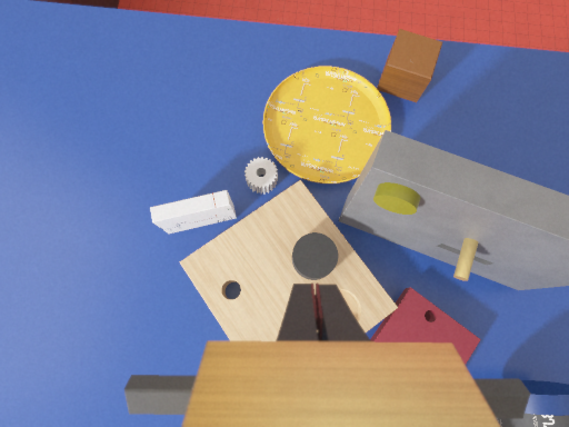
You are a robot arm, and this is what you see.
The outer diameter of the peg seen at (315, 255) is 0.04 meters.
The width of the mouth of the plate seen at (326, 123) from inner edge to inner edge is 0.14 meters.
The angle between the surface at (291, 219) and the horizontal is 0°.
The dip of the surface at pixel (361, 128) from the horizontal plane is 0°.
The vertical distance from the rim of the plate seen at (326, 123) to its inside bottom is 0.01 meters.
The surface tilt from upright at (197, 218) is 0°.
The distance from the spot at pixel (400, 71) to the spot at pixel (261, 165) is 0.18 meters.
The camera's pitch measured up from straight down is 14°.
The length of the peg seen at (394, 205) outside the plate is 0.01 meters.
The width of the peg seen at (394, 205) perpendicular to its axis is 0.03 meters.
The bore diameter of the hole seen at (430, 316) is 0.01 meters.
